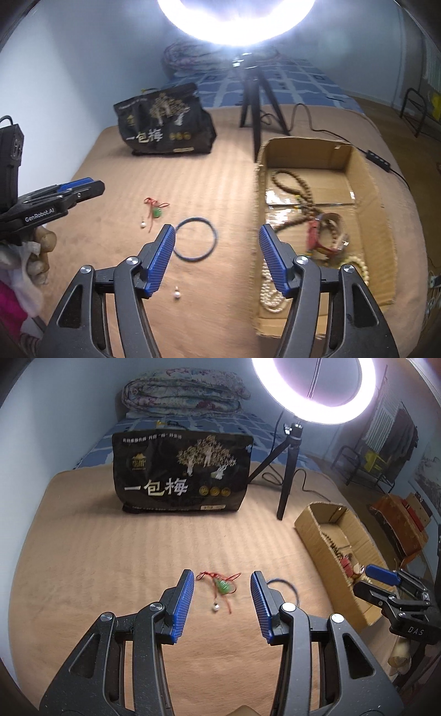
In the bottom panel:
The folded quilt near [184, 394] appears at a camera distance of 70 centimetres.
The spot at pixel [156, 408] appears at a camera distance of 72 centimetres.
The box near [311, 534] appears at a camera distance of 28 centimetres.
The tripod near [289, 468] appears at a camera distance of 31 centimetres.
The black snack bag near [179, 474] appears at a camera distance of 27 centimetres.
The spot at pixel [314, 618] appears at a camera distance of 7 centimetres.
